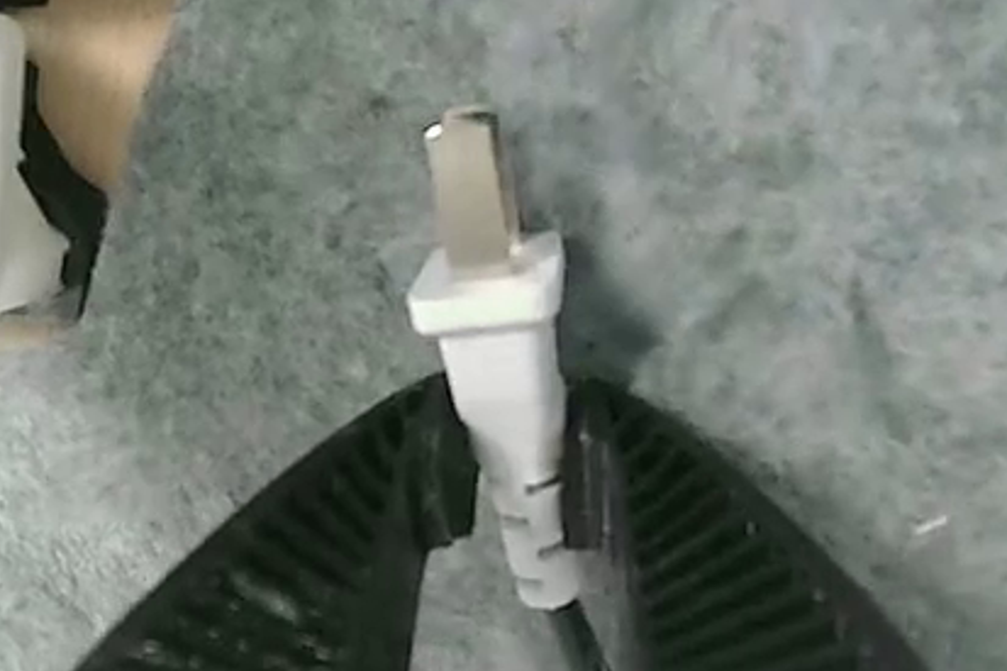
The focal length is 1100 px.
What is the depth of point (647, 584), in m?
0.098
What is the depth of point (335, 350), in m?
0.157
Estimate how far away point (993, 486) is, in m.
0.116
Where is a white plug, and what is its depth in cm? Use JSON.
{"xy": [488, 289], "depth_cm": 11.5}
